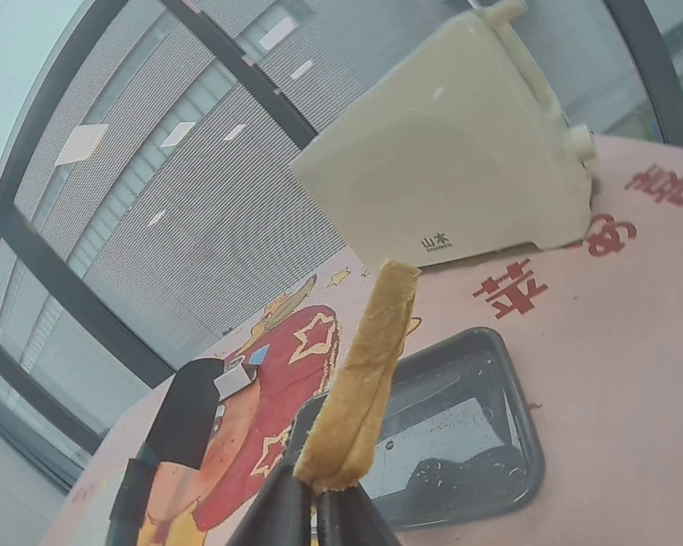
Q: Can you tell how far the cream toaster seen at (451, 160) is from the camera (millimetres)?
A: Around 209 millimeters
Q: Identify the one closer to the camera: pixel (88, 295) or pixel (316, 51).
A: Pixel (316, 51)
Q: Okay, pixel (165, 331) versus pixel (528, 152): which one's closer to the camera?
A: Pixel (528, 152)
